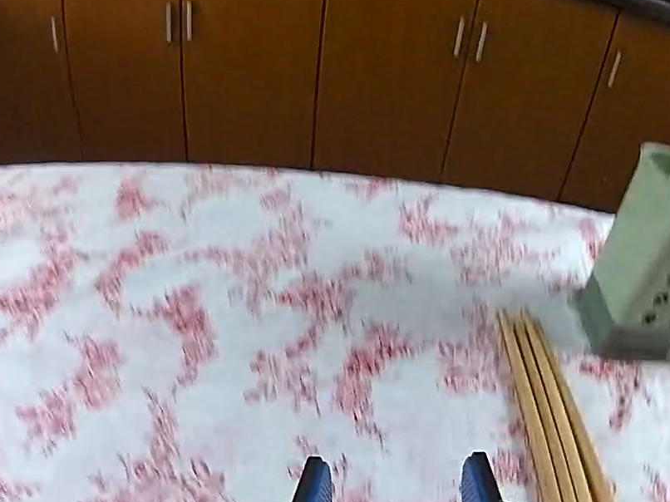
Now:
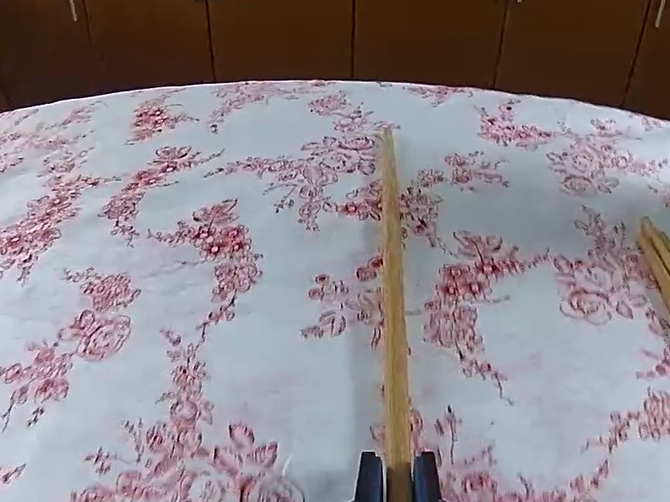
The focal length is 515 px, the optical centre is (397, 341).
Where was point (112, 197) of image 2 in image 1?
[100, 272]
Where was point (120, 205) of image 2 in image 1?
[107, 281]
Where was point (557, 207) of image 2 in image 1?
[450, 298]
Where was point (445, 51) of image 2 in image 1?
[403, 105]
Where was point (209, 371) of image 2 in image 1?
[177, 421]
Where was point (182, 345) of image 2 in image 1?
[158, 401]
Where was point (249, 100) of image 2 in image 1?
[212, 190]
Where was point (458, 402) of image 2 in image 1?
[350, 451]
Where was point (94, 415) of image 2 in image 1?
[94, 448]
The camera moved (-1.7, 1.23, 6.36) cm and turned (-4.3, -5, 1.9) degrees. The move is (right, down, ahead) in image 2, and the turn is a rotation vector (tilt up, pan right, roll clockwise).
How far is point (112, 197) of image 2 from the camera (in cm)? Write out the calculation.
Match in image 1: (100, 272)
Lens distortion: too large to triangulate
Estimated depth ≈ 20.1 cm
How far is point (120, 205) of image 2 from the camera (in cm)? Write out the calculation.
Match in image 1: (107, 281)
Lens distortion: too large to triangulate
Estimated depth ≈ 19.7 cm
